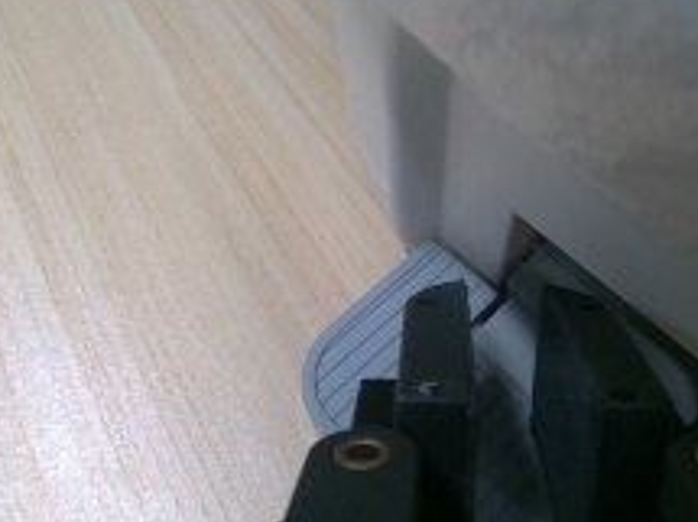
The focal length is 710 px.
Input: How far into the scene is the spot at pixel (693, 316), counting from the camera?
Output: 7.2 centimeters
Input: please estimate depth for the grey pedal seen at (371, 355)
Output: 10.6 centimeters
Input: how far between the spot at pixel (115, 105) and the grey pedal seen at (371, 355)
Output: 8.9 centimeters
